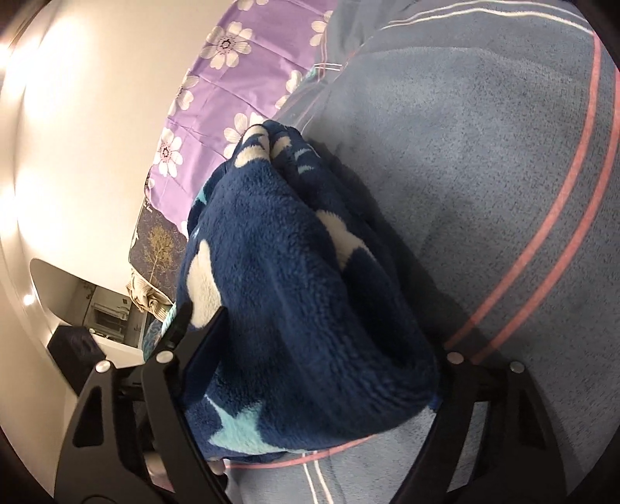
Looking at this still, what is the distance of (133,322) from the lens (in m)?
3.037

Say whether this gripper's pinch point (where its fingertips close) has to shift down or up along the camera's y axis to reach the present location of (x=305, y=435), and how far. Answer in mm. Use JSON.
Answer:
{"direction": "down", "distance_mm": 25}

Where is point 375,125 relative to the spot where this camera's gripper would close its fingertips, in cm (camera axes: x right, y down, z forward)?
(4.2, -11.7, 0.9)

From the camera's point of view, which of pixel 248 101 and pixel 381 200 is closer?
pixel 381 200

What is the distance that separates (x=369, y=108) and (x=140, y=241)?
1.531m

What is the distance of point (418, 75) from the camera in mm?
108

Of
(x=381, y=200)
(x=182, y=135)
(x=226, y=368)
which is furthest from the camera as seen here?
(x=182, y=135)

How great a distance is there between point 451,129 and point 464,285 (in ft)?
0.231

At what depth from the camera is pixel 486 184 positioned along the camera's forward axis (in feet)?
0.229

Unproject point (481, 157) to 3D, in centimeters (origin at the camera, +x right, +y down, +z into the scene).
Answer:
(6.8, -3.6, 7.3)

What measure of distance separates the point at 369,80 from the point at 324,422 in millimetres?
220

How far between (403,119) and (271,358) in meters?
0.137

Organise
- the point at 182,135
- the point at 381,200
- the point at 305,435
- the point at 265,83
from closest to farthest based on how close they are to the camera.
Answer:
the point at 305,435 → the point at 381,200 → the point at 265,83 → the point at 182,135

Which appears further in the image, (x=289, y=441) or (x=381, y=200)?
(x=381, y=200)

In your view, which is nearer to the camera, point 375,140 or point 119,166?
point 375,140

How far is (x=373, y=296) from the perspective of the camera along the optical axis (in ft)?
0.245

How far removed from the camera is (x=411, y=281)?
0.321ft

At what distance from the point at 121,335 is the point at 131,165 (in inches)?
134.36

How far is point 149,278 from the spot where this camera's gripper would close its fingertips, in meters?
1.583

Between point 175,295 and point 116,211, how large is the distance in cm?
68.8

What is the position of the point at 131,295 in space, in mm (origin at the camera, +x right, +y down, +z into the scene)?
(-1351, 356, 1405)

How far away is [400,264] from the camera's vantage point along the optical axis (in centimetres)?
10.5

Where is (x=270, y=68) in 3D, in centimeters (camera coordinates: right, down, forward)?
(-15.9, -71.4, 74.2)

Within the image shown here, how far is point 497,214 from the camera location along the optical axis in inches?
2.56

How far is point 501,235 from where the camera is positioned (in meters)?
0.064

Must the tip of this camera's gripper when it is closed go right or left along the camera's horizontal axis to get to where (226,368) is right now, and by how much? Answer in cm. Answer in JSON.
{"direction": "left", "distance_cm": 3.5}

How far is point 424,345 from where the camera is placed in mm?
64
